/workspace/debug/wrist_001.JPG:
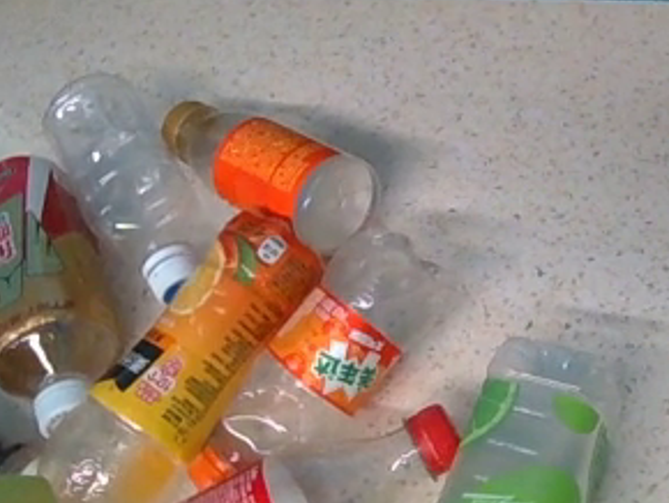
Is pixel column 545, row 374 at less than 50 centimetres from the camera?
yes
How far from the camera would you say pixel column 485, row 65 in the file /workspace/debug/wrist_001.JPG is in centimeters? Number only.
58.3
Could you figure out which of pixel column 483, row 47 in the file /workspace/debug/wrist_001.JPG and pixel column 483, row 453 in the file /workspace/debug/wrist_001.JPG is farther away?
pixel column 483, row 47 in the file /workspace/debug/wrist_001.JPG
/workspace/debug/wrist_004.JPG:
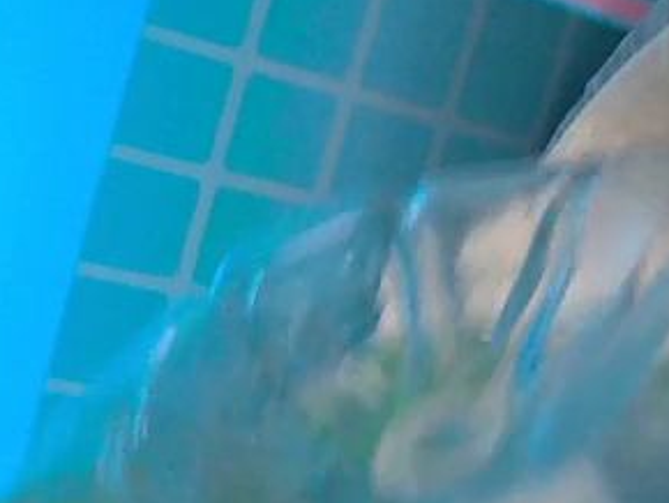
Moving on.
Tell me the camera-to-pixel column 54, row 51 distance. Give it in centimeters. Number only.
27.6
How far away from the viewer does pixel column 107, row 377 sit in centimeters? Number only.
29.6
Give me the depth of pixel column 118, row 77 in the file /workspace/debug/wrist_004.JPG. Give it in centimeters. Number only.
28.2
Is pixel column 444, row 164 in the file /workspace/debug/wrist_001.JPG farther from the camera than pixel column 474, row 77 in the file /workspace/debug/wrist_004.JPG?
yes
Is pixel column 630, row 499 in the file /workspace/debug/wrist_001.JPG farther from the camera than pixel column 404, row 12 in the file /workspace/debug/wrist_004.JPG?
yes
